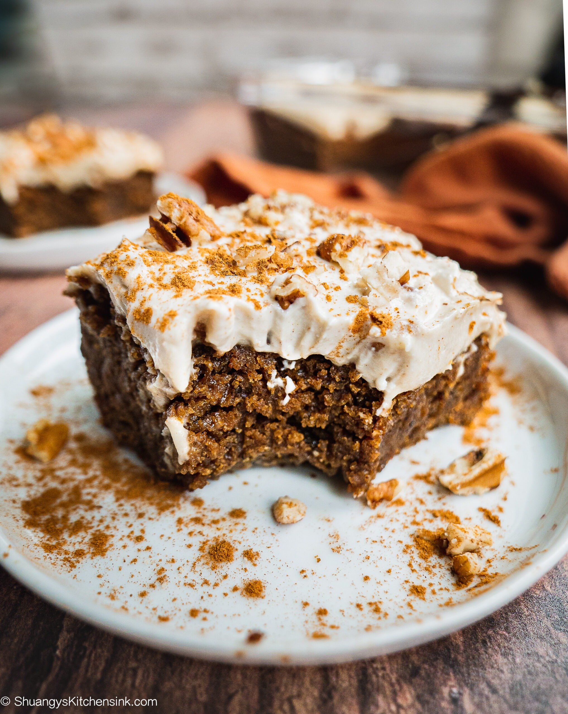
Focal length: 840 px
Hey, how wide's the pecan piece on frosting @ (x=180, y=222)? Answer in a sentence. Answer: It measures about 15 mm.
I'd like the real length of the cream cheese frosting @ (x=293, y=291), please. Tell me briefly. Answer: About 90 mm.
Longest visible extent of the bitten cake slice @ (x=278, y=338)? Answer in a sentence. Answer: That's around 87 mm.
